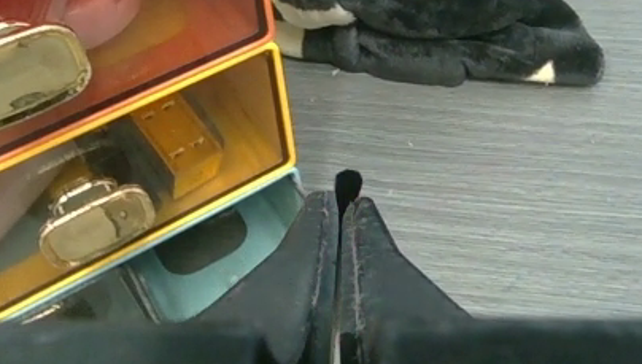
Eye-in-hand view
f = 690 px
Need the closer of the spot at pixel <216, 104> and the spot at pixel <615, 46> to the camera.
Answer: The spot at pixel <216, 104>.
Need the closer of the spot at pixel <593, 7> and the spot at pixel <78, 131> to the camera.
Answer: The spot at pixel <78, 131>.
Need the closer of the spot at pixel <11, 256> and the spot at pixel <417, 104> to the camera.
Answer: The spot at pixel <11, 256>.
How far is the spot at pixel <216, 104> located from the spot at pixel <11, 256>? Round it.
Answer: Roughly 10 cm.
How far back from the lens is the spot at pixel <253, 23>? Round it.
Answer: Roughly 23 cm.
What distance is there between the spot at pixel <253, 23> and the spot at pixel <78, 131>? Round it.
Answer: Roughly 7 cm.
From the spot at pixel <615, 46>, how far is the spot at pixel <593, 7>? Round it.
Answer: Roughly 4 cm.
